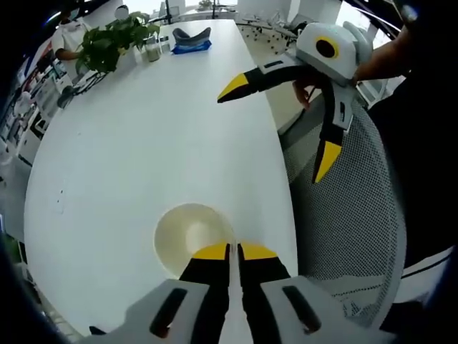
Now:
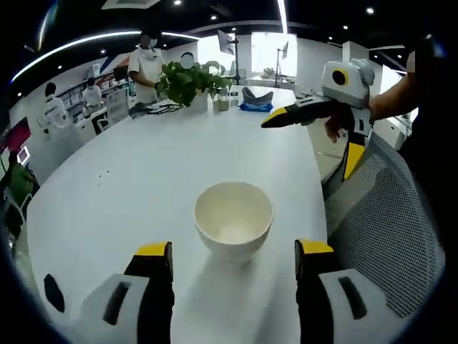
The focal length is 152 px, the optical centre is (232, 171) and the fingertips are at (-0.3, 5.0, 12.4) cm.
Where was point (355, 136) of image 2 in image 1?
[333, 129]
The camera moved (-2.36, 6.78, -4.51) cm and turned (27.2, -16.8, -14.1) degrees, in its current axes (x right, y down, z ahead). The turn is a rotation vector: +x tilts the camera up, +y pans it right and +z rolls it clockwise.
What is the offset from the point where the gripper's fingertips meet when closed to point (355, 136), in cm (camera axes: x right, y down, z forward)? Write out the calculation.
Same point in image 1: (333, 129)
Lens distortion: too large to triangulate
Depth: about 13.5 cm
Right of the camera: about 14.9 cm
Down from the camera: about -4.3 cm
From the fingertips = (right, down, depth) - fingertips = (14.9, -4.3, 13.5) - (-0.3, 5.0, 12.4) = (15.2, -9.3, 1.1) cm
Is that point where the fingertips would close? no
